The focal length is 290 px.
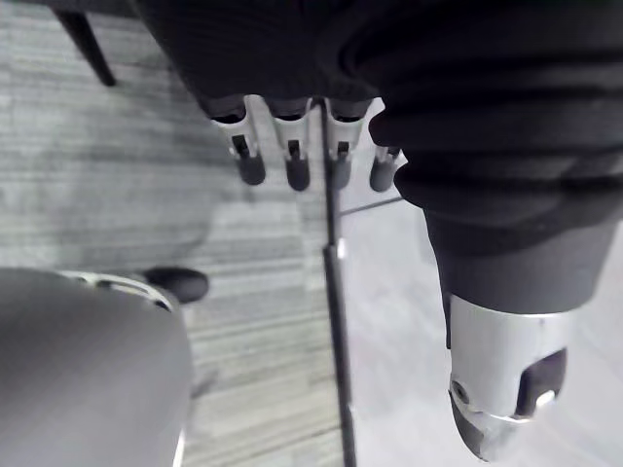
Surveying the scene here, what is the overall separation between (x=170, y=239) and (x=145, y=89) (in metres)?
0.289

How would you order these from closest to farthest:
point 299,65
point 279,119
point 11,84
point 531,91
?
1. point 531,91
2. point 299,65
3. point 279,119
4. point 11,84

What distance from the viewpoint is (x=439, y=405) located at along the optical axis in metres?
0.429

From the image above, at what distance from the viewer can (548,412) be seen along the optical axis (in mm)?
293

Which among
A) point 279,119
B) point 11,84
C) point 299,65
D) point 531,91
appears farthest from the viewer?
point 11,84

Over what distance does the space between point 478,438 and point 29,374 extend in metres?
0.196

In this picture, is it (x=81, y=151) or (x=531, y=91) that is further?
(x=81, y=151)

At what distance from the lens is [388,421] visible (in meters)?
0.549

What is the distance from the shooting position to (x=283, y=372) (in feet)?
2.131

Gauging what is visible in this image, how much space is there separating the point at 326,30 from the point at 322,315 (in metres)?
0.667

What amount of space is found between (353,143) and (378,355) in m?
0.497

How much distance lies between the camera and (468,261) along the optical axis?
66 mm

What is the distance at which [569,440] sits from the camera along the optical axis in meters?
0.277

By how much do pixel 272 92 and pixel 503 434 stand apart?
0.130 metres

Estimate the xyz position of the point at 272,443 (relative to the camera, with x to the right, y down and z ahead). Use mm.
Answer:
(-104, 431, 631)

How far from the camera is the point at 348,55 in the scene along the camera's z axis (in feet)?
0.225

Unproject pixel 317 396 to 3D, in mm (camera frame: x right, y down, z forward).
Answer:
(-6, 357, 681)

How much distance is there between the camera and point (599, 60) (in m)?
0.041

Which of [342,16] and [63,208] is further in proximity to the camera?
[63,208]

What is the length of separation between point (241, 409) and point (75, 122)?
624mm

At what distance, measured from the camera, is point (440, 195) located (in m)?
0.064

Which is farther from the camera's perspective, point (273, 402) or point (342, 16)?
point (273, 402)

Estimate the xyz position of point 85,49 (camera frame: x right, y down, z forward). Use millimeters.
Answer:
(-347, -285, 428)
